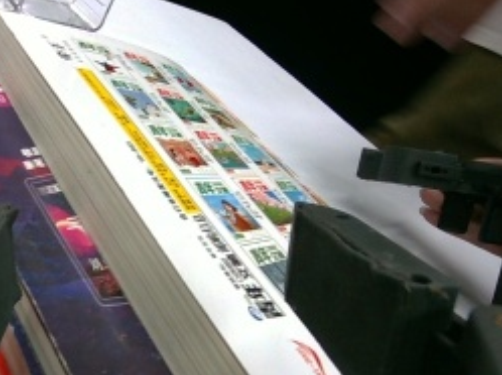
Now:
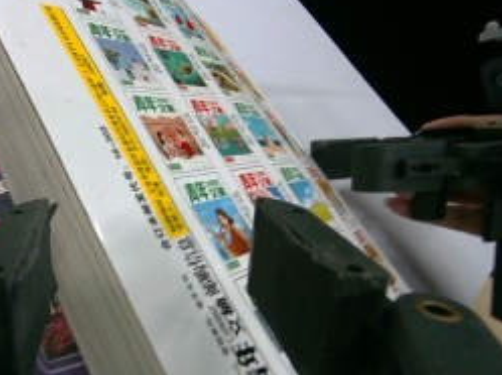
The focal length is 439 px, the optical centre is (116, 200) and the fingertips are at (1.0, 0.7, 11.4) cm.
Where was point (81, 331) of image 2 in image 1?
[126, 280]
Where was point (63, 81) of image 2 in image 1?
[97, 113]
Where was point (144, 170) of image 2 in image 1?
[162, 170]
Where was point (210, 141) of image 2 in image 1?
[213, 158]
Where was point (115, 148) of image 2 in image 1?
[139, 155]
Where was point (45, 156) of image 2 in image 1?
[89, 159]
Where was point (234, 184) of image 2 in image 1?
[236, 186]
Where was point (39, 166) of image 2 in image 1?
[84, 166]
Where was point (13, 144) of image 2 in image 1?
[63, 155]
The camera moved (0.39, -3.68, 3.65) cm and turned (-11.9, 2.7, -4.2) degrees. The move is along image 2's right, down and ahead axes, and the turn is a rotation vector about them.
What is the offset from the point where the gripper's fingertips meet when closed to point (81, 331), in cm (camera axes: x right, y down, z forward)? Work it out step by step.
In image 1: (126, 280)
Lens distortion: small
Without the rotation = (126, 280) rotated by (11.9, -2.7, 4.2) degrees = (103, 188)
Shift in y = 188 - 331 = -143 px
Pixels from centre = 188 - 200 = -12 px
Depth = (focal length * move down - pixels from centre * move ahead) / shift = (439 * (-3.68) - (-12) * 3.65) / (-143) = (-1615.52 - (-43.8)) / (-143) = -1571.72 / (-143) = 11.0 cm
Right of the camera = (x - centre x) * depth / focal length = (81 - 116) * 11.0 / 439 = -0.9 cm
Down from the camera = (y - centre y) * depth / focal length = (331 - 200) * 11.0 / 439 = 3.3 cm
Offset = (right, down, depth) - fingertips = (-0.9, 3.3, 11.0) - (1.0, 0.7, 11.4) = (-1.9, 2.6, -0.4) cm
Between the fingers? no
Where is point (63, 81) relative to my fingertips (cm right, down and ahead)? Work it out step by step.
In image 1: (97, 113)
Lens distortion: small
Without the rotation = (97, 113) rotated by (11.9, -2.7, 4.2) degrees = (85, 10)
Shift in y = 10 - 81 = -71 px
Pixels from centre = 10 - 200 = -190 px
Depth = (focal length * move down - pixels from centre * move ahead) / shift = (439 * (-3.68) - (-190) * 3.65) / (-71) = (-1615.52 - (-693.5)) / (-71) = -922.02 / (-71) = 13.0 cm
Right of the camera = (x - centre x) * depth / focal length = (63 - 116) * 13.0 / 439 = -1.6 cm
Down from the camera = (y - centre y) * depth / focal length = (81 - 200) * 13.0 / 439 = -3.5 cm
Offset = (right, down, depth) - fingertips = (-1.6, -3.5, 13.0) - (1.0, 0.7, 11.4) = (-2.6, -4.2, 1.6) cm
Between the fingers? no
